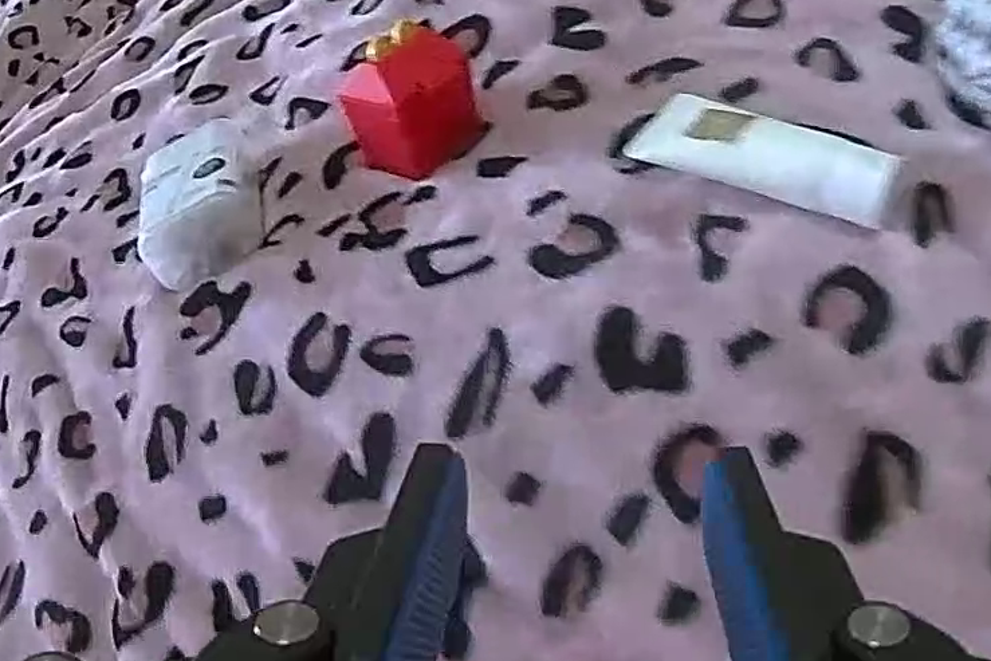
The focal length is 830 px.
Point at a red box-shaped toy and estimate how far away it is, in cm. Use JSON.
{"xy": [412, 114], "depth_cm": 36.3}
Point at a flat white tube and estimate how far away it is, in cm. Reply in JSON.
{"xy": [765, 161], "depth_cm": 30.2}
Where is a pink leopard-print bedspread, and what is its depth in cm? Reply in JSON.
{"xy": [731, 423], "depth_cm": 25.9}
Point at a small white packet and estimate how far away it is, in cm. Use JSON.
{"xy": [197, 201], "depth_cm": 36.9}
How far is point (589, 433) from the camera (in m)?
0.27
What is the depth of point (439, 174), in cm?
38.1
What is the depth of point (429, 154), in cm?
38.1
